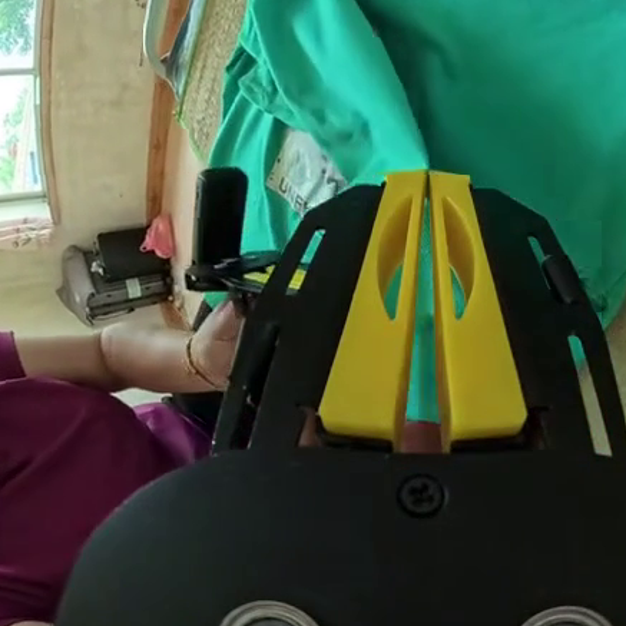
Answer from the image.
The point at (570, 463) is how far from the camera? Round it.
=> approx. 2 in
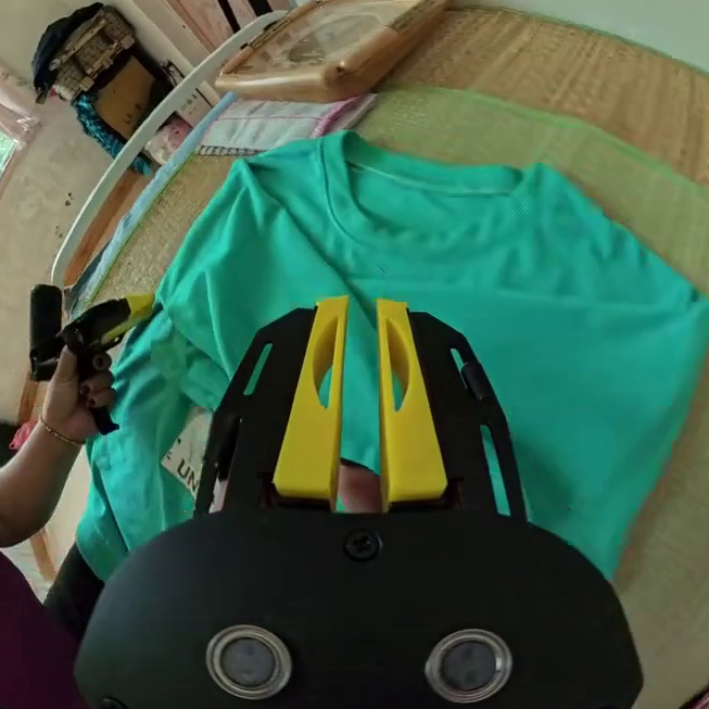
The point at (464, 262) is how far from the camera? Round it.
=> approx. 8 in
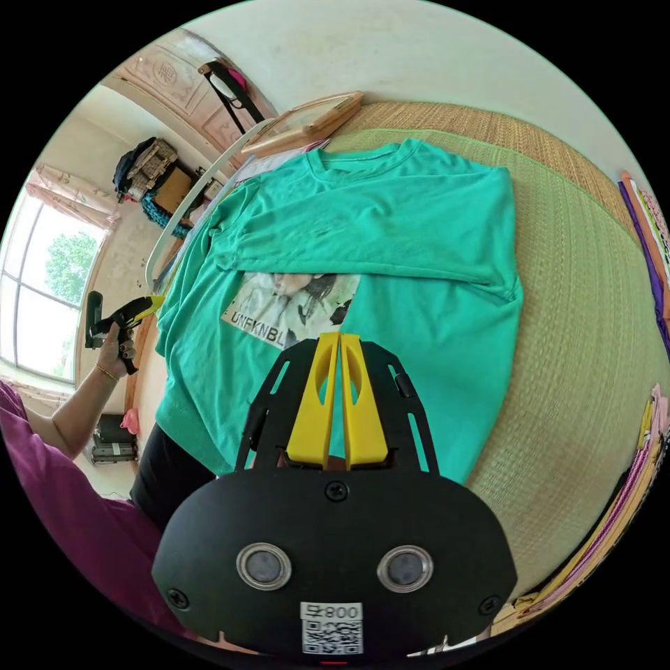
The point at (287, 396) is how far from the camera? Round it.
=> approx. 3 in
